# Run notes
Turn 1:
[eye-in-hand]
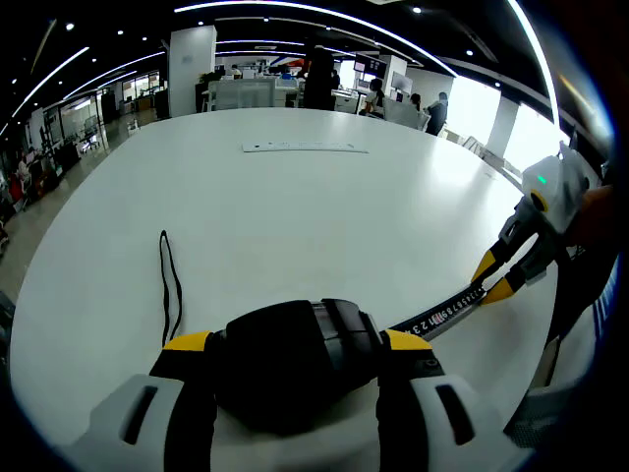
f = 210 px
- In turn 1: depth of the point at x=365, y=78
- 273.2 centimetres
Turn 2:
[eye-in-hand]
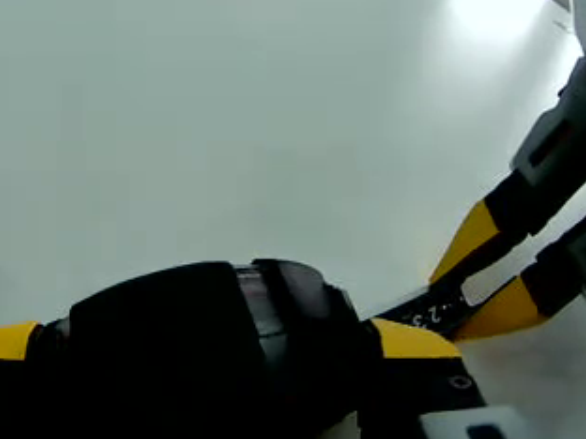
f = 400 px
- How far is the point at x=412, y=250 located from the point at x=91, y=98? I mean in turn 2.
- 20.9 centimetres
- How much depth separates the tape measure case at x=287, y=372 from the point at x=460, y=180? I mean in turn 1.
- 43.2 centimetres
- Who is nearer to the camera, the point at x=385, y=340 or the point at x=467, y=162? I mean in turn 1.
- The point at x=385, y=340
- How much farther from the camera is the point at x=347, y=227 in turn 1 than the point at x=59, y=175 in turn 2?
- 7.3 centimetres
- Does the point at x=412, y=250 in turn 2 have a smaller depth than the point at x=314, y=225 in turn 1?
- Yes
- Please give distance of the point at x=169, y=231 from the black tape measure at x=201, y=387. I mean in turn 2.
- 11.5 centimetres
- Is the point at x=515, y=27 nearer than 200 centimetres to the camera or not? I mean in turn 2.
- Yes
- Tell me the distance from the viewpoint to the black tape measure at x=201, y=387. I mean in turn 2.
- 7.3 centimetres
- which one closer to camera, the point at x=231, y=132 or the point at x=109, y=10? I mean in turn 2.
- The point at x=231, y=132
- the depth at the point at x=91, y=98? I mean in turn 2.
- 21.3 centimetres
